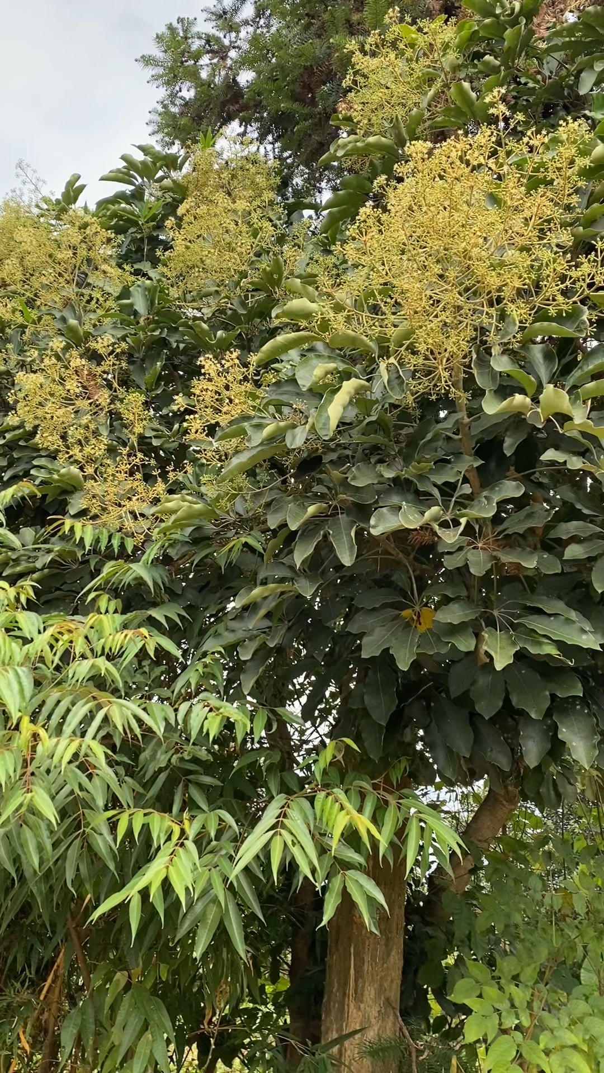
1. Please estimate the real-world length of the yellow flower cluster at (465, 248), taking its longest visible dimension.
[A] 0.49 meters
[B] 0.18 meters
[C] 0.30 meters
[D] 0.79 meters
D
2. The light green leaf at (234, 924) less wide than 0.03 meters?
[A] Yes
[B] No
B
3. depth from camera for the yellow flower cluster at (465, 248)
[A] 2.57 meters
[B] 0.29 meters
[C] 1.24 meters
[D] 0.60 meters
A
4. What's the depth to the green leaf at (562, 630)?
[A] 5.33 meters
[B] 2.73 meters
B
